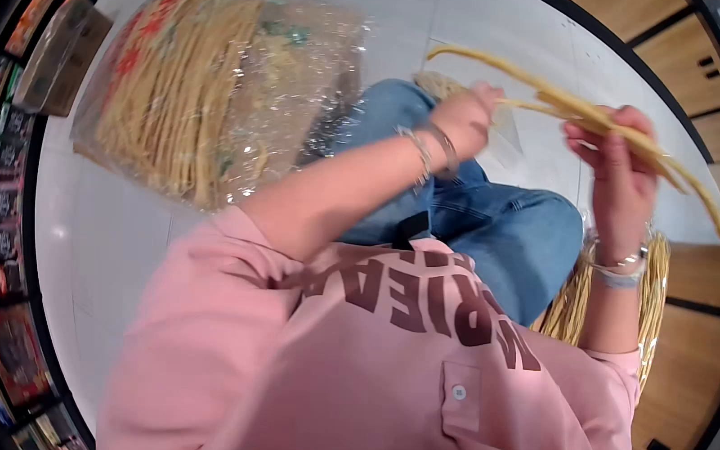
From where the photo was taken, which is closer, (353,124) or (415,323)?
(415,323)

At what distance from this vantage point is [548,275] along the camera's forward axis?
400 mm

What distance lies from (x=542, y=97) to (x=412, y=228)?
297 mm

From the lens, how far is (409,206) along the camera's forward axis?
1.404 ft

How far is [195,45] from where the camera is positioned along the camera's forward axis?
0.997 ft

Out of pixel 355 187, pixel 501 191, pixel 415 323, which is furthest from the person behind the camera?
pixel 501 191

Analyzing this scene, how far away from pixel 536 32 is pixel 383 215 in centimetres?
98.9

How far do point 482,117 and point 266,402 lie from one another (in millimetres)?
289

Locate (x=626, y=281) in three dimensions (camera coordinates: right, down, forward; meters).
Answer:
(0.227, 0.049, 0.149)

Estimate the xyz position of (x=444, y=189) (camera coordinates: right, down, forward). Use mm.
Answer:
(175, -74, 555)

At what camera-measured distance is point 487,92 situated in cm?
26.3

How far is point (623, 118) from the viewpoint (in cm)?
11.1

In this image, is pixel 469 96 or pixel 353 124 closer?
pixel 469 96

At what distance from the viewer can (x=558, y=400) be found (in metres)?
0.146

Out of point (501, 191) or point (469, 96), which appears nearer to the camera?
point (469, 96)

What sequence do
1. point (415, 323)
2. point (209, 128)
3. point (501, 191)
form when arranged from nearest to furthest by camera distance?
1. point (415, 323)
2. point (209, 128)
3. point (501, 191)

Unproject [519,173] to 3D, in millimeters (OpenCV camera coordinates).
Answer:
(448, -146, 682)

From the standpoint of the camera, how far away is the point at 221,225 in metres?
0.186

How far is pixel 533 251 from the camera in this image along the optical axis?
0.409m

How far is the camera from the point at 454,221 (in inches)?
21.78

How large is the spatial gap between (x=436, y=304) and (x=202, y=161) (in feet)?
1.113

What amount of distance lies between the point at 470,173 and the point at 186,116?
0.544m

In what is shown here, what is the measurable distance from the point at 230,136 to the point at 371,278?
0.313 metres
